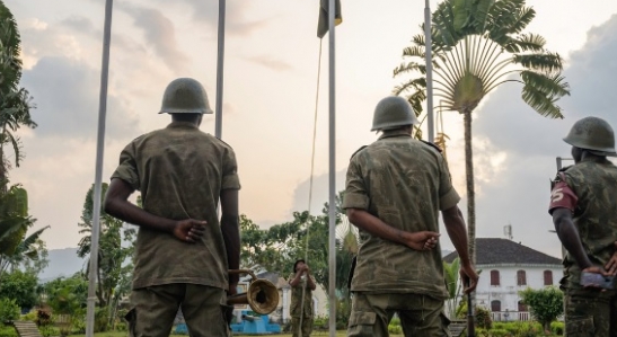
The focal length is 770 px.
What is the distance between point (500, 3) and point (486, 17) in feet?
2.68

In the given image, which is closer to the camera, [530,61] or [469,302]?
[469,302]

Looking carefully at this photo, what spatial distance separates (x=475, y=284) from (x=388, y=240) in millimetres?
678

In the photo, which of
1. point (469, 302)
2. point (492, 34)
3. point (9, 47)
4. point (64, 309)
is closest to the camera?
point (469, 302)

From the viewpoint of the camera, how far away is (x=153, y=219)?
4728mm

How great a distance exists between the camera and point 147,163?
16.0 feet

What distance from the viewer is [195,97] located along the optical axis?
512 cm

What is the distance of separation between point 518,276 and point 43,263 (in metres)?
43.1

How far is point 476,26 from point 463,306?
9.96m

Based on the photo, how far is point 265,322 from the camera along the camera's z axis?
4189cm

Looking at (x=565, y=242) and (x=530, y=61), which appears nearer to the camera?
(x=565, y=242)

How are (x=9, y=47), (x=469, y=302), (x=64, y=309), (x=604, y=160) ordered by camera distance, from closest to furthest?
(x=469, y=302) → (x=604, y=160) → (x=9, y=47) → (x=64, y=309)

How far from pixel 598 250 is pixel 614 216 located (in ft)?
0.83

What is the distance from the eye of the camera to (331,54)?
1308 centimetres

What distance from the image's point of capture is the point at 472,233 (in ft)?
82.9

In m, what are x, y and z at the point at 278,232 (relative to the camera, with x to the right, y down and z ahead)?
(-2.69, 5.70, 68.23)

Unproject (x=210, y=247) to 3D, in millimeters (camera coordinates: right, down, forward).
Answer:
(-608, 490, 4791)

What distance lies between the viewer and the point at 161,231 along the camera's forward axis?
475 cm

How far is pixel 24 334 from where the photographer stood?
1567 cm

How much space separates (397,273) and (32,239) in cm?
2767

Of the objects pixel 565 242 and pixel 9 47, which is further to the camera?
pixel 9 47

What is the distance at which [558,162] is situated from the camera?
2204 cm

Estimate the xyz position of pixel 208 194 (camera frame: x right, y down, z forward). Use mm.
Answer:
(-628, 163, 4851)
